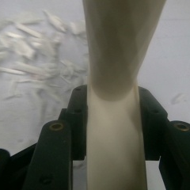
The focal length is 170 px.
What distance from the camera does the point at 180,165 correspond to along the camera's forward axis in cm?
5.7

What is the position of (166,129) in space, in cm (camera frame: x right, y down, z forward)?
(3.1, 1.5, 7.4)

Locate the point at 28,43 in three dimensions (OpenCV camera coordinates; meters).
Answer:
(-0.066, -0.051, 0.169)

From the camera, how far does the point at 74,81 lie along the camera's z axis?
171mm

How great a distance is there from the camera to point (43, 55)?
0.556 ft

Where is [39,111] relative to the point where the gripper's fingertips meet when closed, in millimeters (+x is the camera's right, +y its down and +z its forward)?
(-58, 6, 39)

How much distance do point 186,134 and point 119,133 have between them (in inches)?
1.12

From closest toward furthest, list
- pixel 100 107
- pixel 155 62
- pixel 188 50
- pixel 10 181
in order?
1. pixel 10 181
2. pixel 100 107
3. pixel 155 62
4. pixel 188 50

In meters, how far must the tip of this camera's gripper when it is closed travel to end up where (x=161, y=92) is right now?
0.110

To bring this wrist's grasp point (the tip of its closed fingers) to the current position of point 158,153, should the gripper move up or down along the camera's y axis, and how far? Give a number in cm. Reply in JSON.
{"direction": "down", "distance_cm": 2.0}

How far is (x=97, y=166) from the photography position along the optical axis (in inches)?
2.94

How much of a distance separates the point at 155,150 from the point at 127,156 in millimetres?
15

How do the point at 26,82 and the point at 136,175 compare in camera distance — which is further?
the point at 26,82

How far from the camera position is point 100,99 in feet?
0.313

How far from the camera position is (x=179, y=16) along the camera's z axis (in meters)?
0.258

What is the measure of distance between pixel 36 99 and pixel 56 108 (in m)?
0.019

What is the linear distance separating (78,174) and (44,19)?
161 millimetres

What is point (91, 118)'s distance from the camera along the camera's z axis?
0.289 feet

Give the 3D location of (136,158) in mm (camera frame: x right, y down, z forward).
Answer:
(18, 28, 76)

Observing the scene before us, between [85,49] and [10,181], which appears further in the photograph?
[85,49]

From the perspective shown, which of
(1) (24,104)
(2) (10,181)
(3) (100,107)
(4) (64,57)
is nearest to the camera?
(2) (10,181)

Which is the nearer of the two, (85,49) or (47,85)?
(47,85)

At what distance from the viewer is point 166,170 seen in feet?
0.232

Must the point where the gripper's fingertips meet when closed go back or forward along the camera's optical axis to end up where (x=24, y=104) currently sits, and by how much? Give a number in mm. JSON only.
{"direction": "forward", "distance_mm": 37}

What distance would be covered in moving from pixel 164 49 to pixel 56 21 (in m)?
0.139

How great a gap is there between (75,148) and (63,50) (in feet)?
0.411

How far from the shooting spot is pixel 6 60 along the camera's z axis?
15.6 centimetres
